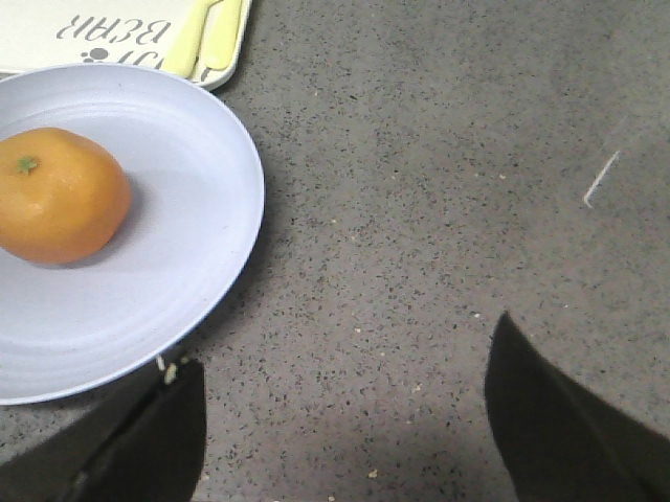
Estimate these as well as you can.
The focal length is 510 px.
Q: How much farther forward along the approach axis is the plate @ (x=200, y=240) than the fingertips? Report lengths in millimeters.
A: 192
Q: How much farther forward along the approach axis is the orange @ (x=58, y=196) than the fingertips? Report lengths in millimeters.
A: 152
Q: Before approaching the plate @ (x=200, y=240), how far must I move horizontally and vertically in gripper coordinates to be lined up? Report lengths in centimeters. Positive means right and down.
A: -8.3, 3.9
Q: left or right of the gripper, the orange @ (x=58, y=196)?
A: left
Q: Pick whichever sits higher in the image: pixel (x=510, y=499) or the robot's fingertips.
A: the robot's fingertips
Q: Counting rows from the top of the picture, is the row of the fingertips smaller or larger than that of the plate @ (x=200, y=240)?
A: larger
